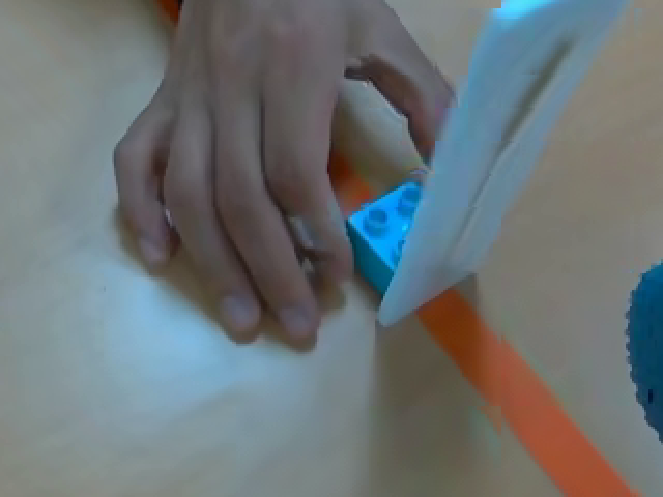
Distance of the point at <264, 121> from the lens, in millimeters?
266 millimeters
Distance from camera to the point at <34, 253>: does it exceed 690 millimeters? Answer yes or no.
No
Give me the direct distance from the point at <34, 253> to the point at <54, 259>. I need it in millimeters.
8 millimeters
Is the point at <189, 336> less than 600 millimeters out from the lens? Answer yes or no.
Yes
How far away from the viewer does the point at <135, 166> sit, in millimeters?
280 millimeters
